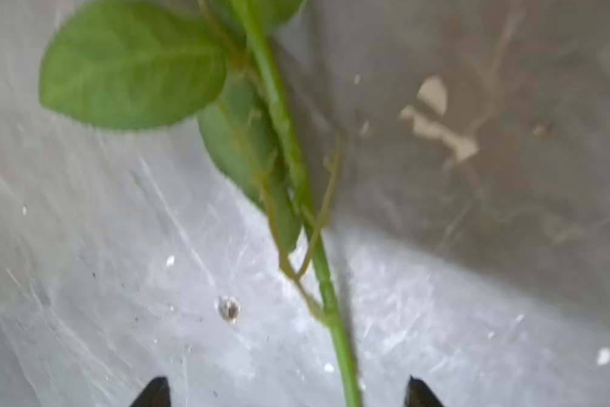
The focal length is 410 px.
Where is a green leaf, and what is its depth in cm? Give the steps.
Position in the image: (135, 62)
Edges: (49, 43), (220, 92)
Size in pixels = √((220 − 49)² + (92 − 43)²) = 178 px
Actual size ≈ 4.5 cm
Distance from the camera = focal length × actual size ÷ size in pixels = 410 × 4.5 ÷ 178 = 10.4 cm
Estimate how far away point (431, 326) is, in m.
0.13
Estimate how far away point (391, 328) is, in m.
0.14
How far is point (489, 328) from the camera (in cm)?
12.7
